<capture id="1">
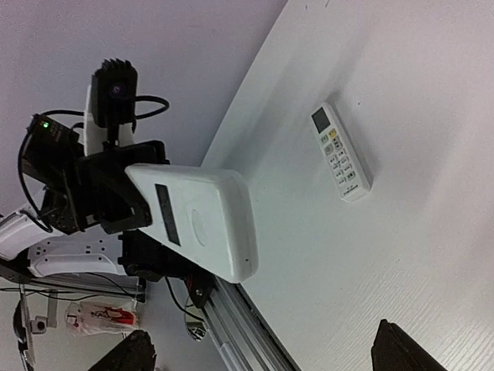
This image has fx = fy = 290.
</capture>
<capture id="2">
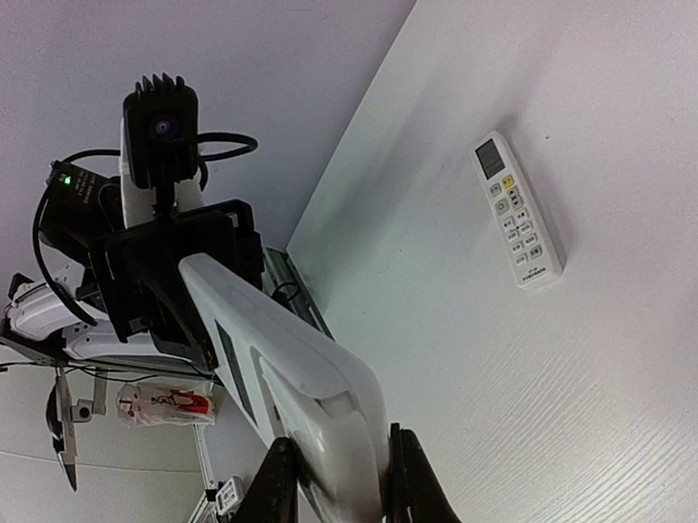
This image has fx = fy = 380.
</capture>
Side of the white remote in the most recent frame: right.
